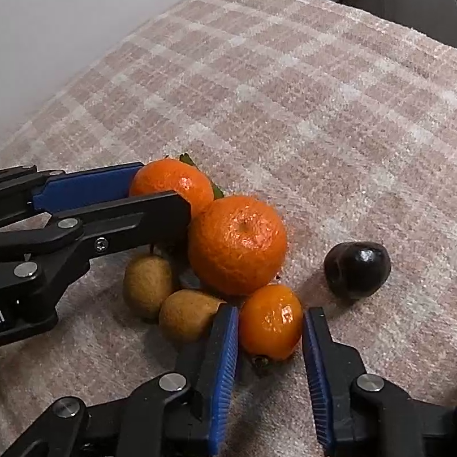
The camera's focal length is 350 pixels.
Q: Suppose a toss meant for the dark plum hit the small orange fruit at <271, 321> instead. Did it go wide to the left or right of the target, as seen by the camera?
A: left
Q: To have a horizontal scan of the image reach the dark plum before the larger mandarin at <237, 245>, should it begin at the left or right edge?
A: right
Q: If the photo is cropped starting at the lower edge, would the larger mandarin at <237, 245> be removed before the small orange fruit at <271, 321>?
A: no
